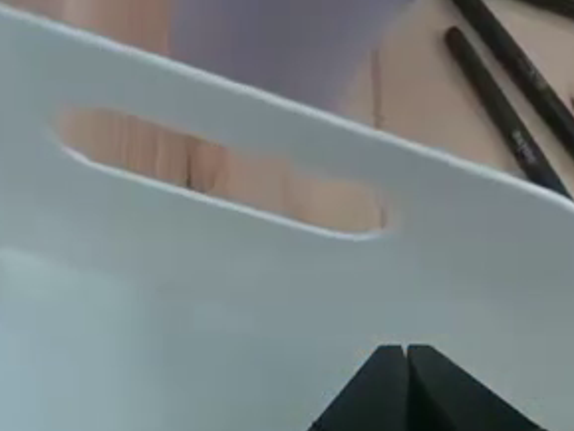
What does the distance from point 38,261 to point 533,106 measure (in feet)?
0.523

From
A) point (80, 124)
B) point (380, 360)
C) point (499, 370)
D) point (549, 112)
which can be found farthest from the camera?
point (549, 112)

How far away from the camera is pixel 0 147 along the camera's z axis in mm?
139

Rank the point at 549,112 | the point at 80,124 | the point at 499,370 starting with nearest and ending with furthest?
the point at 499,370 → the point at 80,124 → the point at 549,112

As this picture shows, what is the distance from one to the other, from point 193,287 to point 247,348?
0.020 meters

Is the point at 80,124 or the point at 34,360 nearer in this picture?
the point at 34,360

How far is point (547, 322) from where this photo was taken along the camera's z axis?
0.441 feet

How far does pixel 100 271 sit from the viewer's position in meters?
0.155

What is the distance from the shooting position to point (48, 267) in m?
0.153

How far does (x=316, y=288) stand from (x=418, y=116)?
7.3cm

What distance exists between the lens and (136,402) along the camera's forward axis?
14.9cm

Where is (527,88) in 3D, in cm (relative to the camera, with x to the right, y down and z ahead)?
(8.1, -4.3, 21.2)

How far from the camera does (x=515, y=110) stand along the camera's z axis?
211mm

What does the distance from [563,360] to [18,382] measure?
0.392 feet

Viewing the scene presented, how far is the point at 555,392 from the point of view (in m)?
0.136

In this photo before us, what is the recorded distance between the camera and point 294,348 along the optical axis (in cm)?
16.0

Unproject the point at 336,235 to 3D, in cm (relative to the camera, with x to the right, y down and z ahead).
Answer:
(1.2, 0.5, 15.4)

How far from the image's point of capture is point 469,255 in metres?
0.138

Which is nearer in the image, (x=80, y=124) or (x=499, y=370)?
(x=499, y=370)

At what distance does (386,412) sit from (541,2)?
20.2cm

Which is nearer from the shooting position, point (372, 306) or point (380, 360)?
point (380, 360)

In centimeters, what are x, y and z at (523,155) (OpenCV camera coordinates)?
(7.6, -1.9, 20.0)
